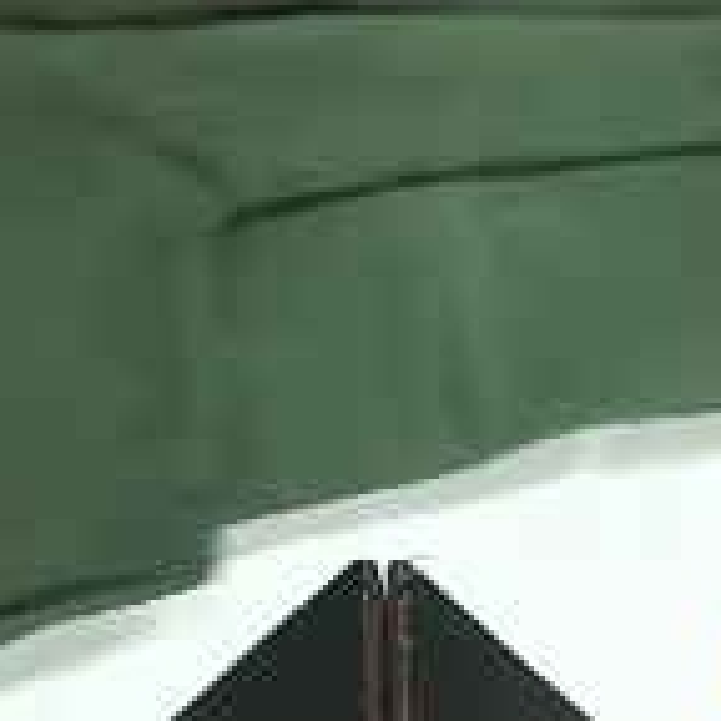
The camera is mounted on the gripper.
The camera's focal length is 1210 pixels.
1. Of point (637,189) and point (98,274), which is a longer way from the camera?
point (637,189)
2. Quick one: depth of point (148,294)? Report lengths in inches. Digits only.
11.1
3. How far back from the lens is point (158,632)? Report lengths in inches. Digits only.
11.3
4. how far between point (113,153) and point (158,632)
Report lengths in inches. Digits only.
4.4
5. I need to know: is point (456,68) over 29 inches from the camera? Answer yes or no.
No.
6. Estimate the camera's range to point (113,153). Report lengths in inches. Digits only.
10.9
7. For this image, determine the depth of point (330,113). Report lengths in inches. Digits only.
12.1
